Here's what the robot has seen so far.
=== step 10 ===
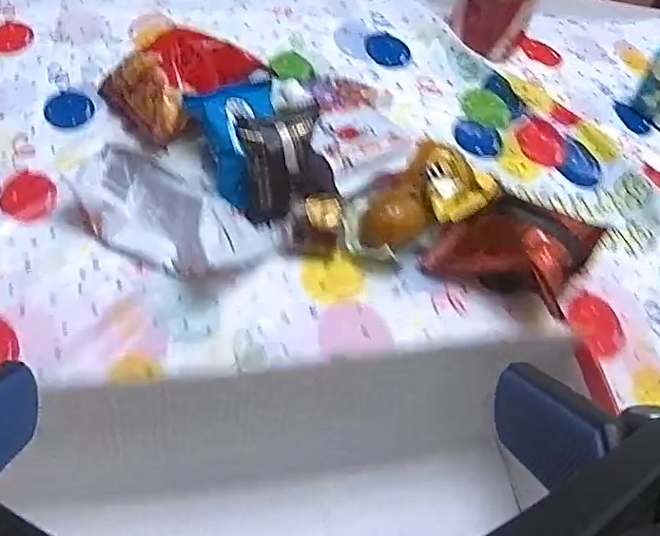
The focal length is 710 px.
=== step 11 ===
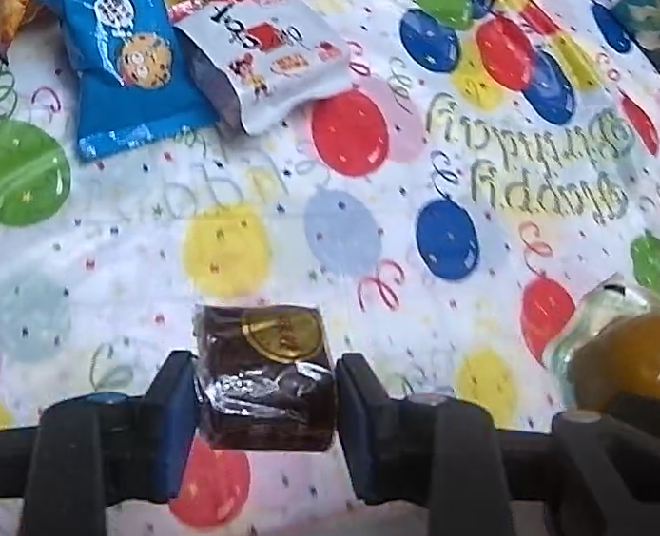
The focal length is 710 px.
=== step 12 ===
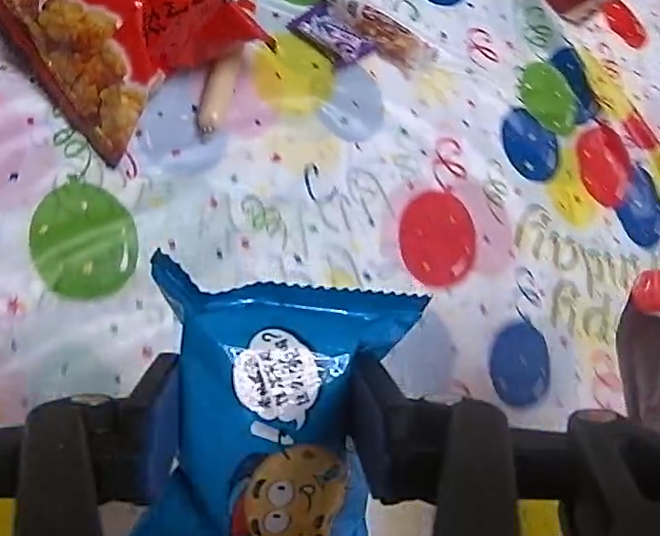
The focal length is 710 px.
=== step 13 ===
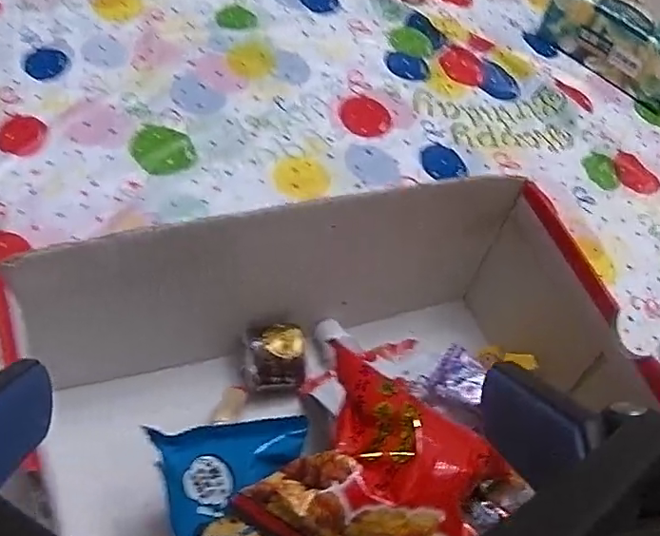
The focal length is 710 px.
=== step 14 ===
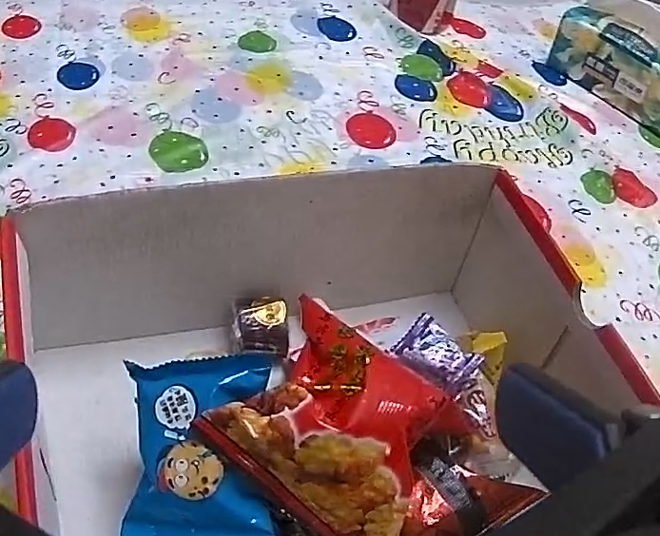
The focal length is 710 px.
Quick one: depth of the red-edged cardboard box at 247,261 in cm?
Roughly 39.4 cm.

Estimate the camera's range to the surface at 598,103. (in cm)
Roughly 70.8 cm.

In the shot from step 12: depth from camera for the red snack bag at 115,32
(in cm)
Roughly 26.0 cm.

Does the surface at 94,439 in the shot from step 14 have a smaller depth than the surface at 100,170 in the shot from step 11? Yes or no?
No.

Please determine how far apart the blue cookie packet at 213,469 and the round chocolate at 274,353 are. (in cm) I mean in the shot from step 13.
Roughly 10.5 cm.

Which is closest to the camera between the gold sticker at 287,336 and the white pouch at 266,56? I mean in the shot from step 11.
The gold sticker.

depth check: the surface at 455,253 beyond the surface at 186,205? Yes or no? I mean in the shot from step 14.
Yes.

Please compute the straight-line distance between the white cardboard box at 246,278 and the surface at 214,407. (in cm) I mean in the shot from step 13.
Roughly 7.6 cm.

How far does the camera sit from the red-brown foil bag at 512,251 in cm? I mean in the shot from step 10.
Roughly 41.8 cm.

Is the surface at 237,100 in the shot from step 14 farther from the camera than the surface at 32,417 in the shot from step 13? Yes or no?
Yes.

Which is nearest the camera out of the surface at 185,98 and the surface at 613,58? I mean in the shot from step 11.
The surface at 185,98.

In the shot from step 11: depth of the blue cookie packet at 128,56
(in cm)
Roughly 29.2 cm.

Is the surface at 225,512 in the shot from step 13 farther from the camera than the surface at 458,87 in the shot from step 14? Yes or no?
No.

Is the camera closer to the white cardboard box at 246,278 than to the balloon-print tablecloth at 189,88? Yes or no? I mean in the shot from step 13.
Yes.

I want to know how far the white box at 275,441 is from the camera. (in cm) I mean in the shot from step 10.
Roughly 31.2 cm.

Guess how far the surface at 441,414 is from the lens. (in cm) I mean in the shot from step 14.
Roughly 31.4 cm.

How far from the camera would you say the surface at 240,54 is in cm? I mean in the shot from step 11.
Roughly 31.2 cm.

